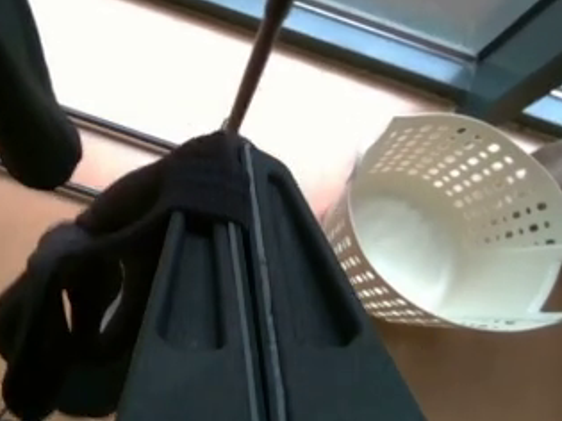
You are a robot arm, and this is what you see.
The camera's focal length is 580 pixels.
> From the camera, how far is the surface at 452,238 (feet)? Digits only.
4.6
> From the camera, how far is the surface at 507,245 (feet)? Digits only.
4.2
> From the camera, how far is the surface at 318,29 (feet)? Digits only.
4.7
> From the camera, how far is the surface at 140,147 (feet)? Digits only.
4.3
